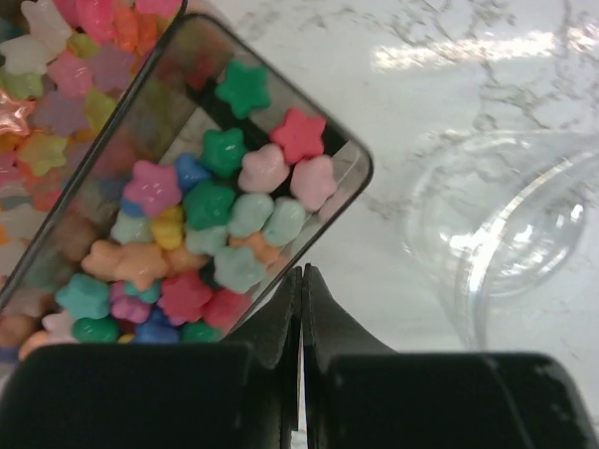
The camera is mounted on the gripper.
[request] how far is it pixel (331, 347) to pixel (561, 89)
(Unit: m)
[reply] 0.167 m
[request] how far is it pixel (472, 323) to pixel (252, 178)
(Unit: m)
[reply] 0.138 m
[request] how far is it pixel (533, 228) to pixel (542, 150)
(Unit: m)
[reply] 0.037 m
